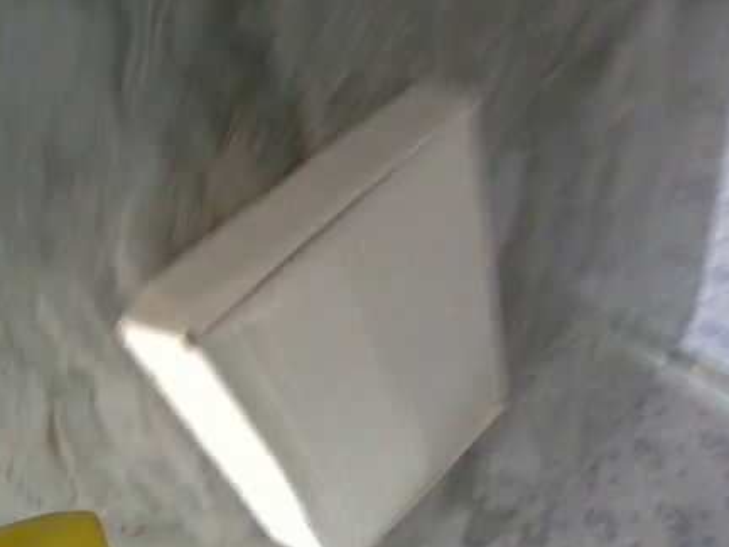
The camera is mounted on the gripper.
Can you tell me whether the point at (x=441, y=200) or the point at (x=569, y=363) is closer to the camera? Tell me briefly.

Should be the point at (x=441, y=200).

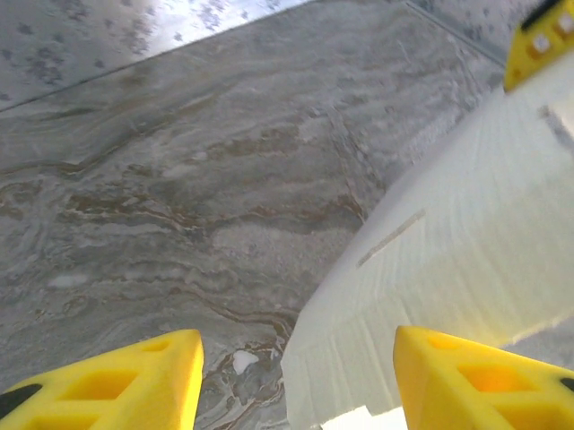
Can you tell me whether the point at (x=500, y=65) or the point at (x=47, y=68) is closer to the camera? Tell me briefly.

Should be the point at (x=47, y=68).

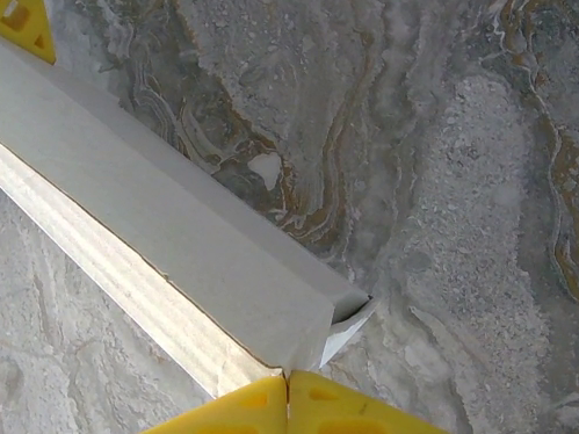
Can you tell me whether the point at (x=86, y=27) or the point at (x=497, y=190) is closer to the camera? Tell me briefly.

Should be the point at (x=497, y=190).

